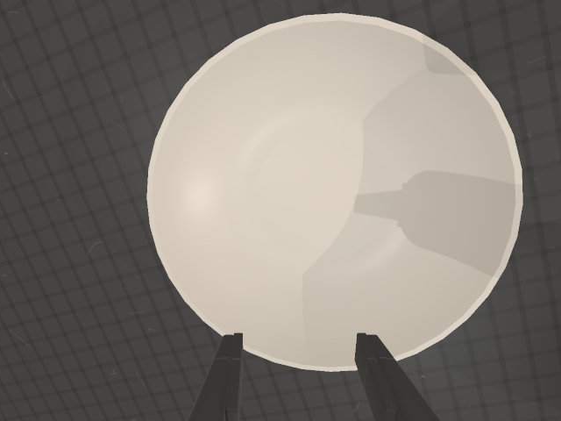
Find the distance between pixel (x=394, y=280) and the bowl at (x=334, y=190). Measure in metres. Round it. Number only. 0.06
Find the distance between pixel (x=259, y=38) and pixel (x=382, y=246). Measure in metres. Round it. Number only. 0.14
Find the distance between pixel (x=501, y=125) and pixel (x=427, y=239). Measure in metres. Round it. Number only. 0.07
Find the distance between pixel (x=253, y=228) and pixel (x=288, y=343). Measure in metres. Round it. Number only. 0.07
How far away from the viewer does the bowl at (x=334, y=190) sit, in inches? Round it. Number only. 9
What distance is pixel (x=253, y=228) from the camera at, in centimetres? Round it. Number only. 23
